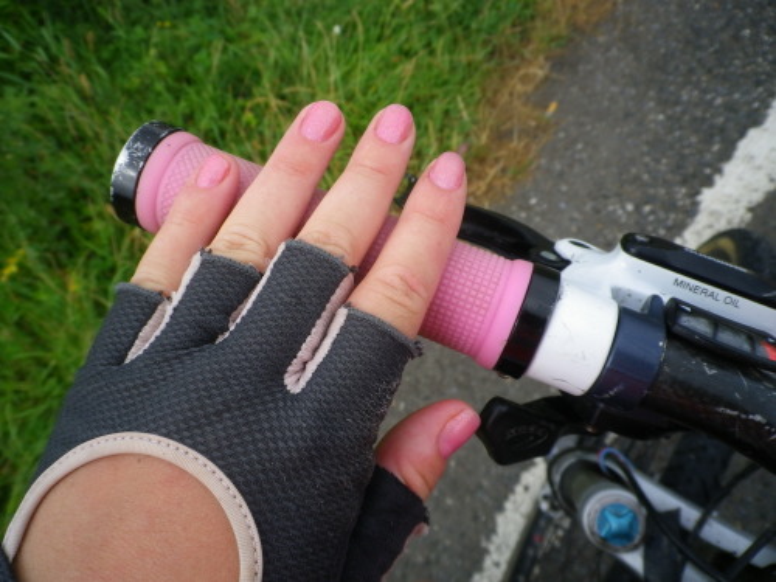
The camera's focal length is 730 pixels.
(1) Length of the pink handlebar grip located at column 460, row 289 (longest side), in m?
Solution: ~0.124 metres
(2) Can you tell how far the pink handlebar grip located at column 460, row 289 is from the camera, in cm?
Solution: ~21.2 centimetres
